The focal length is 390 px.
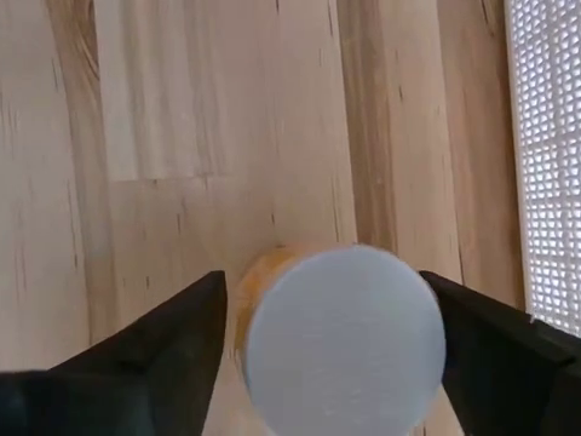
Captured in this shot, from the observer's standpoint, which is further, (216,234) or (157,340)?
(216,234)

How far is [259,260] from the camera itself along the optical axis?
0.140 meters

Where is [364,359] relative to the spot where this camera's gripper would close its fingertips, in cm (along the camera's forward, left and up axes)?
(-2.8, -0.5, -1.1)

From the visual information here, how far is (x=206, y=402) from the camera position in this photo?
87 mm

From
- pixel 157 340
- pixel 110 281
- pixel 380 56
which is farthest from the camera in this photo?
pixel 380 56

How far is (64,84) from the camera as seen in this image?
13.0 centimetres

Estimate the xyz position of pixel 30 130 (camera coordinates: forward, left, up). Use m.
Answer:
(0.128, 0.085, 0.029)

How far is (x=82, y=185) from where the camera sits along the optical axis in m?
0.131

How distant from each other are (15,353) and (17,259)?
0.099 ft

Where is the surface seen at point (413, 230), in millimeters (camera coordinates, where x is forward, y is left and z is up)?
(157, -49, -5)

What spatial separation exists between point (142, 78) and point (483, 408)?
0.138 meters

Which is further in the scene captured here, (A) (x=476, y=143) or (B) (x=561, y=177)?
(A) (x=476, y=143)

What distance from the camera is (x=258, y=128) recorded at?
0.144 metres

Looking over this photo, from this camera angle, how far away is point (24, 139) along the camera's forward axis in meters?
0.127

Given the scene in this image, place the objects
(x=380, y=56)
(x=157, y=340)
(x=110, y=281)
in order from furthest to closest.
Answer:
(x=380, y=56), (x=110, y=281), (x=157, y=340)

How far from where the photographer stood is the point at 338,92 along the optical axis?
0.495 ft

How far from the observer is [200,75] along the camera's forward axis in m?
0.140

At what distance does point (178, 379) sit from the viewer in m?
0.070

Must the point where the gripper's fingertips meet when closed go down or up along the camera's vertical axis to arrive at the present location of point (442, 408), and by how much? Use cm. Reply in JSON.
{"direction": "down", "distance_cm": 5.9}

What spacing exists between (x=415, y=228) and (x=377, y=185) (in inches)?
0.92

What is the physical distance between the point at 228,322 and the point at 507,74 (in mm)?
155

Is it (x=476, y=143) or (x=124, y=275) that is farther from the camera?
(x=476, y=143)

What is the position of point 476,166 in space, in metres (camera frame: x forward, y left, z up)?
(0.163, -0.078, 0.022)

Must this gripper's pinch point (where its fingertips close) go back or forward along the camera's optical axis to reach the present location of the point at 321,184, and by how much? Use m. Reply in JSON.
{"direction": "forward", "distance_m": 0.040}

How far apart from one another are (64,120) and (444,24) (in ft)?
0.495

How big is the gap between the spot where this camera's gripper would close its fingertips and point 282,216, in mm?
43

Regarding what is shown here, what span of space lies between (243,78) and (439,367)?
4.47 inches
